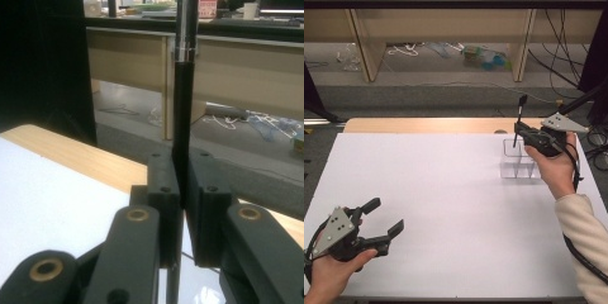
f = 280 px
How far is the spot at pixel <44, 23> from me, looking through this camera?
44.9 inches.
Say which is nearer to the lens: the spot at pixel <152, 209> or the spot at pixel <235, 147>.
The spot at pixel <152, 209>.
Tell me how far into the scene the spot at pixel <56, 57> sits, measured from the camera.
47.9 inches.
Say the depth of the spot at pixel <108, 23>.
52.5 inches.
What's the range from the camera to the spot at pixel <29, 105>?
45.2 inches.
